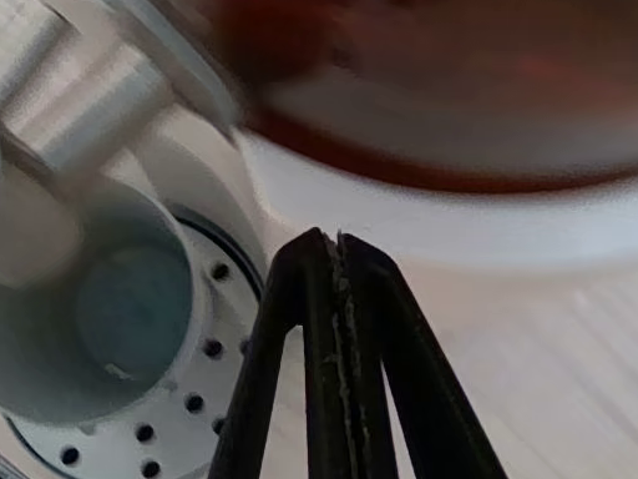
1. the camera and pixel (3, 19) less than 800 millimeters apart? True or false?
True
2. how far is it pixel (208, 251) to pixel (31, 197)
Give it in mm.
Best guess: 191 millimeters.
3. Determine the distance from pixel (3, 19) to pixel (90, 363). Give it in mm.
~189 millimeters
